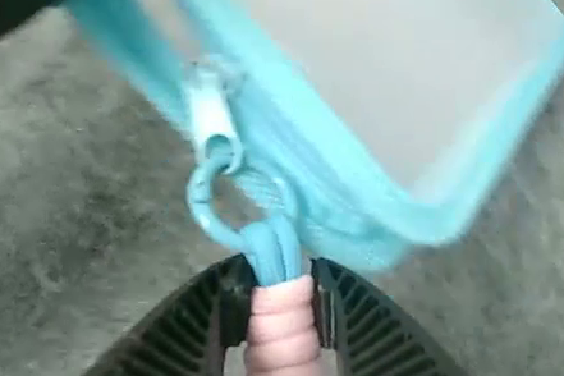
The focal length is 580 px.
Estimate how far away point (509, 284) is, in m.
0.249
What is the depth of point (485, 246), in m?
0.251
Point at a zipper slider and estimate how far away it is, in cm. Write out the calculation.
Position in the image: (211, 83)
Endpoints: (211, 56), (214, 151)
Apparent span = sqrt((214 - 211)**2 + (151 - 56)**2) = 95 px
True span ~ 2.2 cm
Depth = focal length * true span / apparent span = 580 * 2.2 / 95 = 13.4 cm
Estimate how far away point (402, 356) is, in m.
0.099
